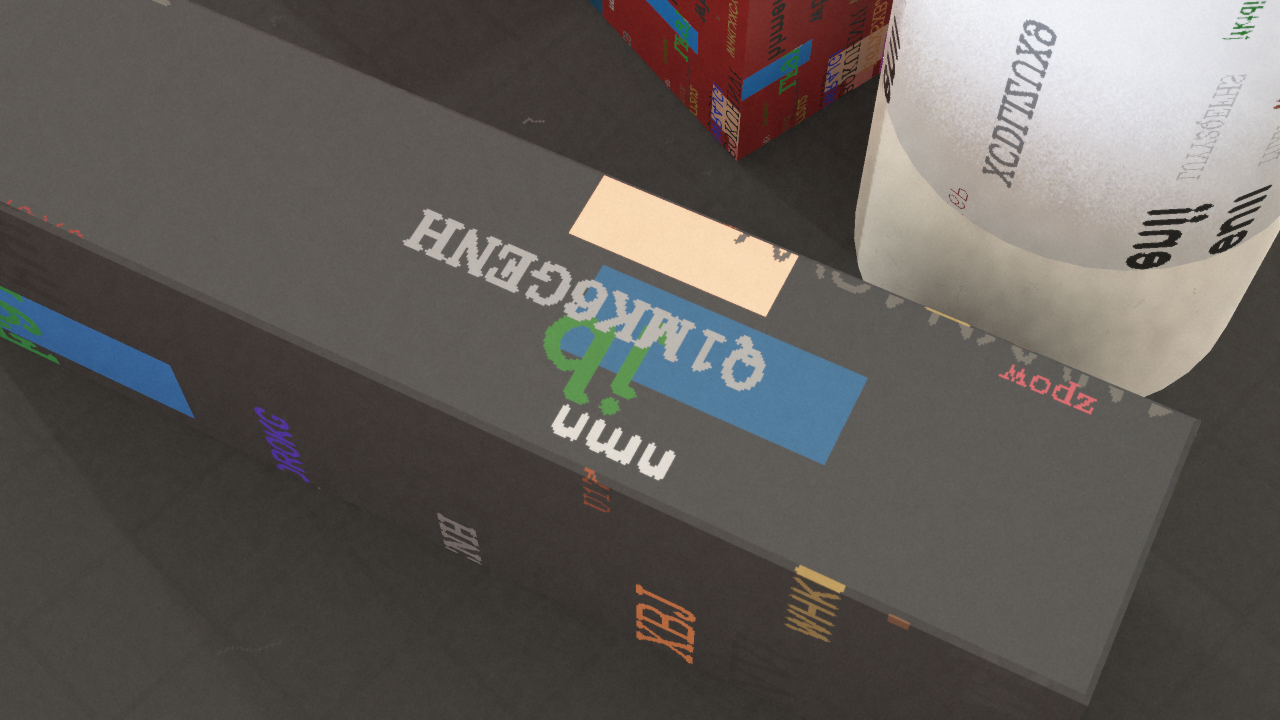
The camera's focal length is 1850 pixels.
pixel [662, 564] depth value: 9.0 inches
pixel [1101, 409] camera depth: 8.7 inches
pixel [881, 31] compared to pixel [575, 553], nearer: Pixel [575, 553]
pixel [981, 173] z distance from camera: 9.2 inches
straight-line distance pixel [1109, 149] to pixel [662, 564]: 2.9 inches
